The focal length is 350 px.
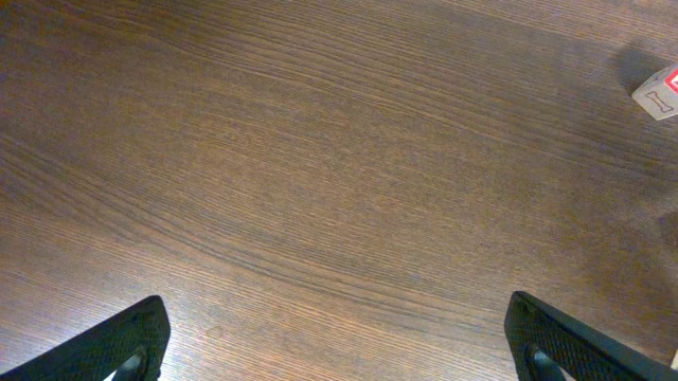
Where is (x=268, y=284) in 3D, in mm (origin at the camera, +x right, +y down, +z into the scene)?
(-59, 77, 285)

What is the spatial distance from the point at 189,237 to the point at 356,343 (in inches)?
6.51

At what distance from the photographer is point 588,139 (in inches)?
11.10

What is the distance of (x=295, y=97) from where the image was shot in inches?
11.73

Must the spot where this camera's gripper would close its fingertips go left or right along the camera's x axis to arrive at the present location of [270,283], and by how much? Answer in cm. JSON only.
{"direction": "left", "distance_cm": 5.7}

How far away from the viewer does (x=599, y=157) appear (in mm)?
280

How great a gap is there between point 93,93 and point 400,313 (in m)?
0.332

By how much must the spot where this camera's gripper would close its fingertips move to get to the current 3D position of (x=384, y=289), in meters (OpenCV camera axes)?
(0.037, 0.046, 0.185)

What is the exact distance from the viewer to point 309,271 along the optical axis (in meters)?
0.284

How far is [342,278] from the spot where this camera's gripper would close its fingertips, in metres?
0.191

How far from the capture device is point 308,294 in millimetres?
283

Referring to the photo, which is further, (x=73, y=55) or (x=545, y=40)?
(x=73, y=55)

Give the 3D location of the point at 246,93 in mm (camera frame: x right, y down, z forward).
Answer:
(-82, -86, 301)

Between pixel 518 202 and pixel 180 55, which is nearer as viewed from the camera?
pixel 518 202

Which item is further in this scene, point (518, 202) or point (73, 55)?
point (73, 55)

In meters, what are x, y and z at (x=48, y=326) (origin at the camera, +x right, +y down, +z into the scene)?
(-0.251, 0.116, 0.293)

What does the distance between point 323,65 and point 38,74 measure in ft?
0.864

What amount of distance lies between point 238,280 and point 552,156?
280 millimetres

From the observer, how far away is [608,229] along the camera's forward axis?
0.902 ft

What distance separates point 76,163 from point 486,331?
379mm

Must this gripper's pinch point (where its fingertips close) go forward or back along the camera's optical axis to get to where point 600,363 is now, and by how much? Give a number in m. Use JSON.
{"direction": "back", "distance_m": 0.033}

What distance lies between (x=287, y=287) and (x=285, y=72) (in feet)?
0.604

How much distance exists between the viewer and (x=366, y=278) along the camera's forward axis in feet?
0.923

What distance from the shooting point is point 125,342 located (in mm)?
77

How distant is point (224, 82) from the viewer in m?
0.303
